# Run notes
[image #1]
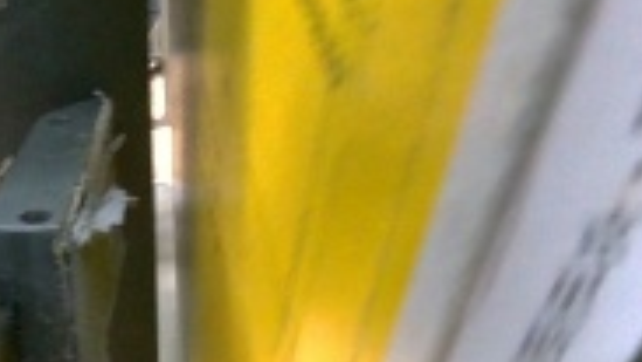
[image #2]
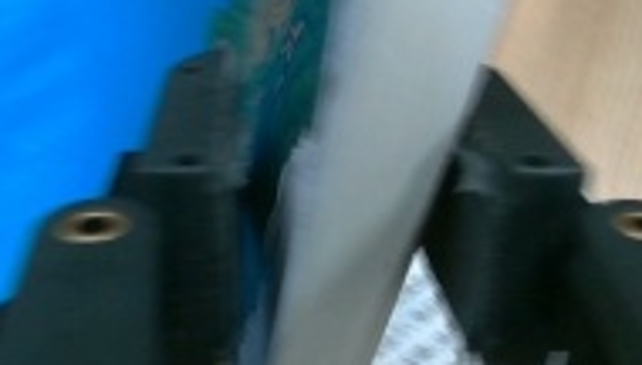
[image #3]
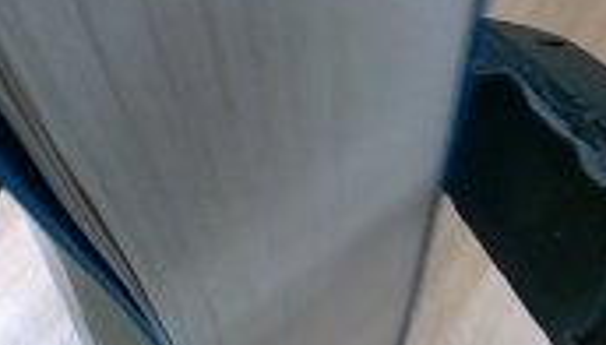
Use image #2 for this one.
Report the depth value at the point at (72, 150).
Around 17.0 centimetres.
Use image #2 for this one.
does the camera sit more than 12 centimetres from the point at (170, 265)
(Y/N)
N.
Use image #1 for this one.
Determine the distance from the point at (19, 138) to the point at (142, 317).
About 4.8 centimetres, straight-line.
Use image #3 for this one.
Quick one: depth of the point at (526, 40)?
Estimated at 9.6 centimetres.
